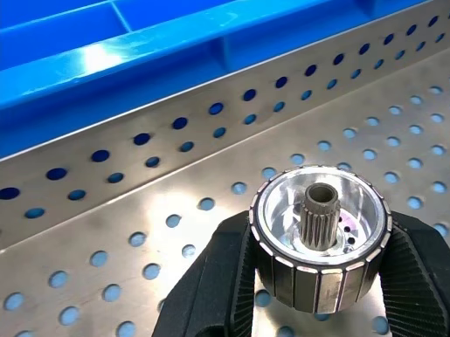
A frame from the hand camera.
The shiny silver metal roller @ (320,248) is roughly 31 mm across.
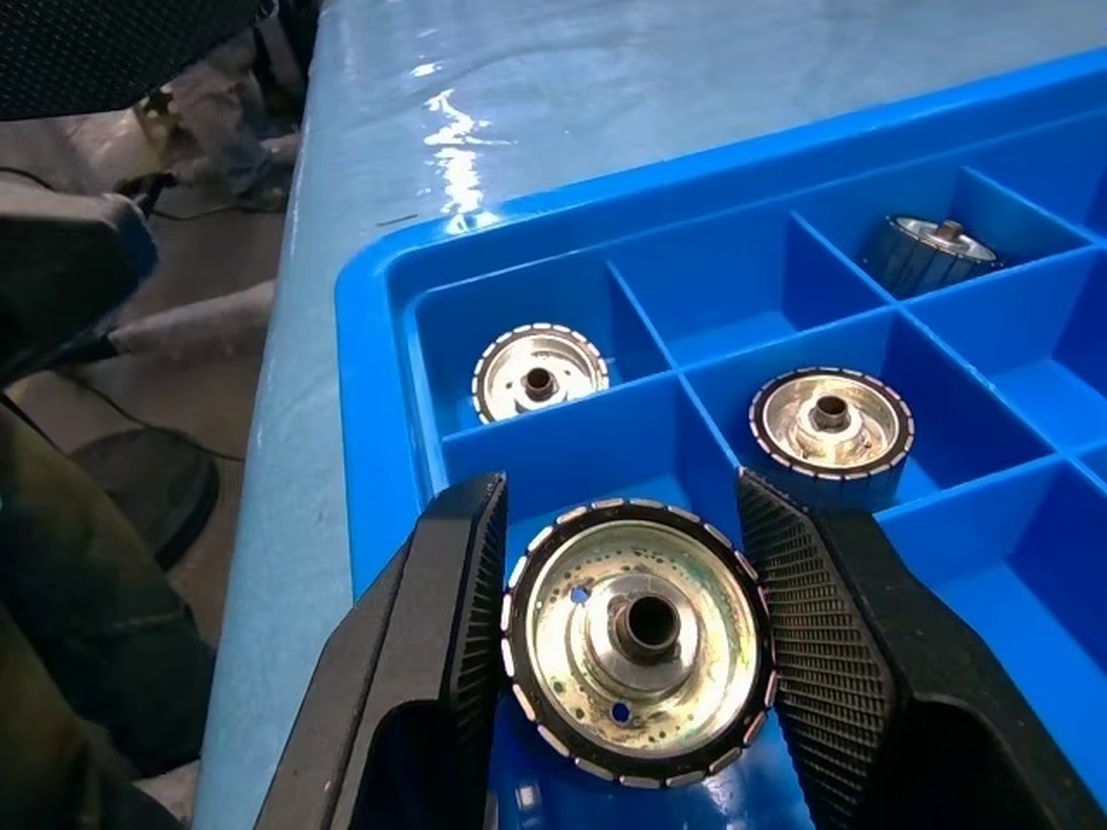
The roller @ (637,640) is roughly 36 mm across.
